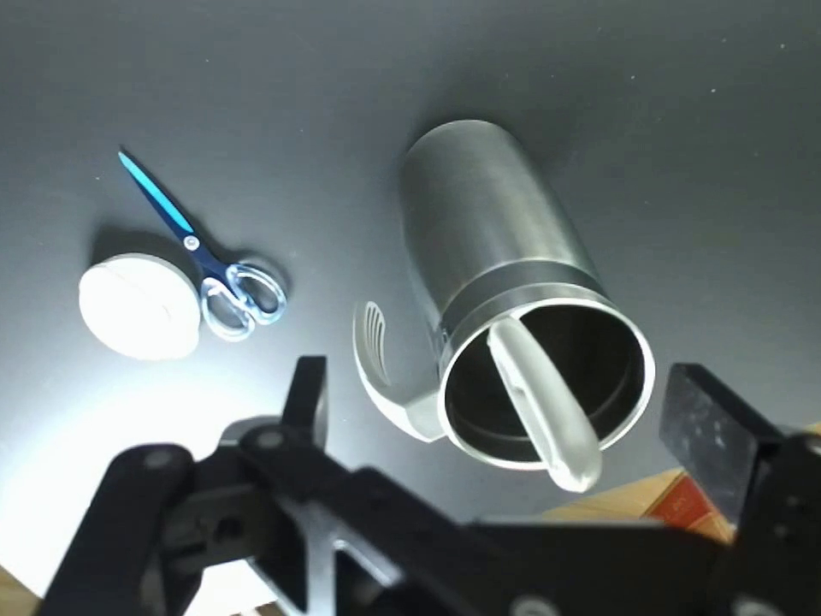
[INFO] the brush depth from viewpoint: 180 mm
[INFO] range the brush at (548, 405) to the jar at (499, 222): 126 mm
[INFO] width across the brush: 18 mm
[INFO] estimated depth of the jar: 286 mm
